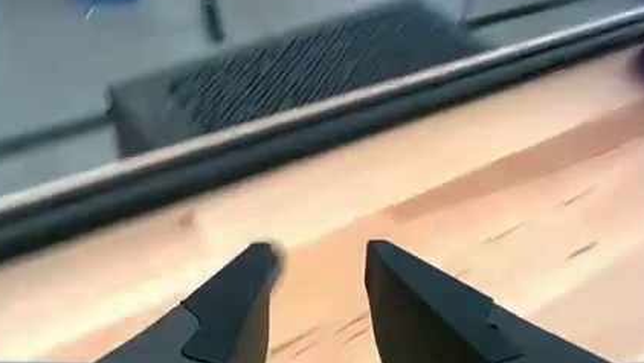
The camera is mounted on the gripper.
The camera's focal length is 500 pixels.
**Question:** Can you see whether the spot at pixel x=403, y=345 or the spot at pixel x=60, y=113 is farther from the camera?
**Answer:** The spot at pixel x=60, y=113

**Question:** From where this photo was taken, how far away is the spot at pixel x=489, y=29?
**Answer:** 2190 mm

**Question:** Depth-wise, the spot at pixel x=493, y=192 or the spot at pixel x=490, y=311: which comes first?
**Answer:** The spot at pixel x=490, y=311

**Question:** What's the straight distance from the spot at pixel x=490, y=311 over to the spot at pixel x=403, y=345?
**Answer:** 18 mm

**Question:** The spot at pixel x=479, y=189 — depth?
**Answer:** 318 mm

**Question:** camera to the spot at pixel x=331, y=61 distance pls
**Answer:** 762 mm

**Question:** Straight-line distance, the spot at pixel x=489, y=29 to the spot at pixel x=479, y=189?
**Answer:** 2076 mm

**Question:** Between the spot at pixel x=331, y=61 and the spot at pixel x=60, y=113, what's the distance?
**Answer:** 1082 mm

